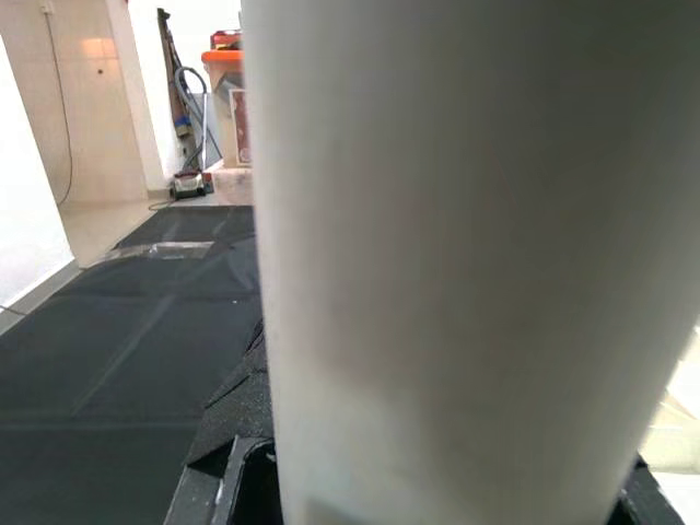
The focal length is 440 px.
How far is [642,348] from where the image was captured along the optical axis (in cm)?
5.0

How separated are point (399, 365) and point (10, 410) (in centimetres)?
46.2

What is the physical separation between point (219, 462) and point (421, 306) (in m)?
0.04

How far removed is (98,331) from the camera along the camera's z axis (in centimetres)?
49.4

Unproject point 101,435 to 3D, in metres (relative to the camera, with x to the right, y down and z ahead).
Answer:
(-0.200, 0.143, 0.354)

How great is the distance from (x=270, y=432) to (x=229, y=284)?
0.55 meters

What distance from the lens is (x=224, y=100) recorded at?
46.56 inches

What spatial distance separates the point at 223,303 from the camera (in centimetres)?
54.9

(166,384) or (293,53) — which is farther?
(166,384)

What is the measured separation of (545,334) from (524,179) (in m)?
0.02

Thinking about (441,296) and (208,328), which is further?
(208,328)

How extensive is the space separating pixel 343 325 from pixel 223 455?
0.03 m

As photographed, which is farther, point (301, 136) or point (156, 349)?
point (156, 349)

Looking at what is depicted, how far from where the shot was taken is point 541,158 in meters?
0.04

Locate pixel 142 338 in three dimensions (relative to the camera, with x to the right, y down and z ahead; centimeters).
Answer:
(-22.7, 8.8, 48.1)

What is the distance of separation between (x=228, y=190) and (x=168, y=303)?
0.72 metres

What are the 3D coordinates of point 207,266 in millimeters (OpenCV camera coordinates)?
(-213, 13, 655)

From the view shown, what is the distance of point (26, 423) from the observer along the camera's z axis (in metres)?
0.37

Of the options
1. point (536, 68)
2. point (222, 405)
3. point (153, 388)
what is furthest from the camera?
point (153, 388)

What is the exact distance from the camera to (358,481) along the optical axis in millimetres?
60

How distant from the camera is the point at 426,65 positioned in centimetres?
3.9

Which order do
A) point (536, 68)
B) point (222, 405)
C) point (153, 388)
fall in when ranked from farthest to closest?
point (153, 388) > point (222, 405) > point (536, 68)

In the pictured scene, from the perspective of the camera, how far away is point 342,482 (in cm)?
6.1
